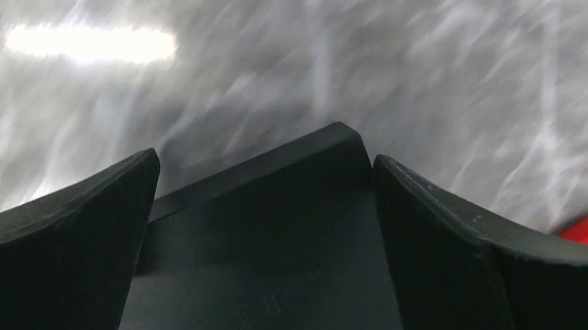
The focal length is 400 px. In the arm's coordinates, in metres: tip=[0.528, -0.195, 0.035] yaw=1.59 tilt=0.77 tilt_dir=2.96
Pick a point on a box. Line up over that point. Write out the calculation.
Box: pixel (261, 255)
Going straight down, the gripper lands at: (263, 162)
Error right in the image: about -0.002 m
Error up in the image: about -0.034 m
Image right, in the arm's axes = (cos(yaw), sin(yaw)) = (cos(1.59), sin(1.59)) = (-0.019, 1.000)
Image up, in the arm's axes = (-sin(yaw), cos(yaw)) = (-1.000, -0.019)
Move = error right * image right + error up * image up = -0.002 * (-0.019, 1.000) + (-0.034) * (-1.000, -0.019) = (0.034, -0.001) m
Goal = tip + move = (0.528, -0.195) + (0.034, -0.001) = (0.562, -0.196) m
Length of the move = sqrt(0.034^2 + (-0.001)^2) = 0.034 m
Lined up already (within 0.02 m)? 0.034 >= 0.02, so no
